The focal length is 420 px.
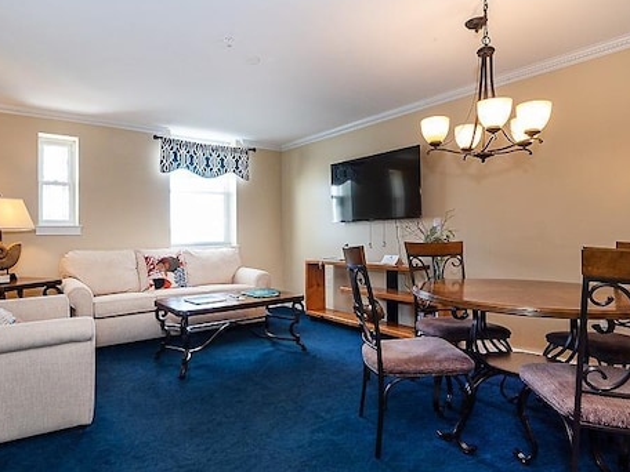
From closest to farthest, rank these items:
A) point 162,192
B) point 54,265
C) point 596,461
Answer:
point 596,461 → point 54,265 → point 162,192

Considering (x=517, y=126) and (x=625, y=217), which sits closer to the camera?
(x=517, y=126)

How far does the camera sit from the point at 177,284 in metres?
4.74

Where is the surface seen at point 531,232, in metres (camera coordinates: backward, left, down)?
(-3.78, -1.79, -0.03)

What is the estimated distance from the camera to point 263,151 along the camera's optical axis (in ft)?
20.3

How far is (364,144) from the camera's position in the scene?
517 cm

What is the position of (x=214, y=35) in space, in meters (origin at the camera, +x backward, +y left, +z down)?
(-2.84, 0.69, -1.37)

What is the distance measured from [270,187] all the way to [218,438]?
14.5 feet

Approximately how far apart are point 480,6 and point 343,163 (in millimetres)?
2670

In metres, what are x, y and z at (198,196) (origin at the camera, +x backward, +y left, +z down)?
(-5.65, 1.61, -0.54)

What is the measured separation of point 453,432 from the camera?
2.33 m

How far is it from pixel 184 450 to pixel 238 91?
10.1ft

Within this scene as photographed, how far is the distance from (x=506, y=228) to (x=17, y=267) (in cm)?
482

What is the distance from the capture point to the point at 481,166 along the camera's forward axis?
4076 mm

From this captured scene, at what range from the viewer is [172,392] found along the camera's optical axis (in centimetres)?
286

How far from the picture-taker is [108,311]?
3854 millimetres

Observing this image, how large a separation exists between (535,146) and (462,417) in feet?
8.07

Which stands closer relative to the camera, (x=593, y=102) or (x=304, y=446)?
(x=304, y=446)

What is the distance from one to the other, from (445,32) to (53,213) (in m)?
4.23

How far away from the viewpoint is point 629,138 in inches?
130

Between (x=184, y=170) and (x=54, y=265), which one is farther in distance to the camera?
(x=184, y=170)

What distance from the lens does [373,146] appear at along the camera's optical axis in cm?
506

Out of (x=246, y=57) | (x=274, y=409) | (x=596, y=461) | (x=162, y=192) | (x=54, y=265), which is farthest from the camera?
(x=162, y=192)
